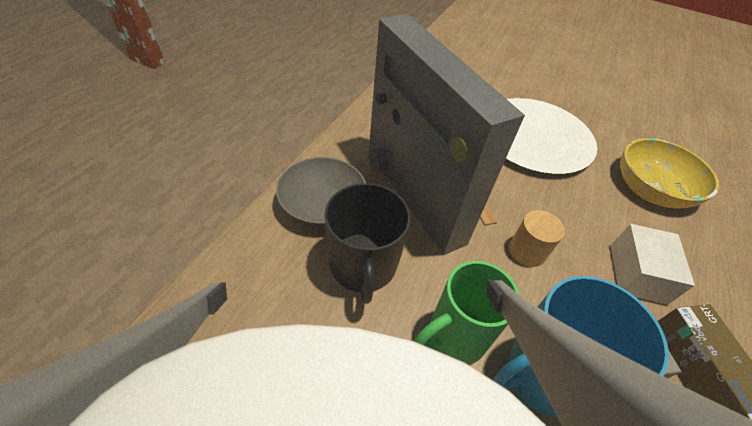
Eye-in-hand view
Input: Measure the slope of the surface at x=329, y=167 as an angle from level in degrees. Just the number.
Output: 50
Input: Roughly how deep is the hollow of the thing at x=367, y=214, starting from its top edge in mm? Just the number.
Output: 88
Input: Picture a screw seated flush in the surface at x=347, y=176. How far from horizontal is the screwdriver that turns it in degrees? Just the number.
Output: 43
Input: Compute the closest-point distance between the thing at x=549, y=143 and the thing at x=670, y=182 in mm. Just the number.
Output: 34
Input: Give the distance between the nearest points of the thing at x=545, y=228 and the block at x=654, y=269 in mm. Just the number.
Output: 86
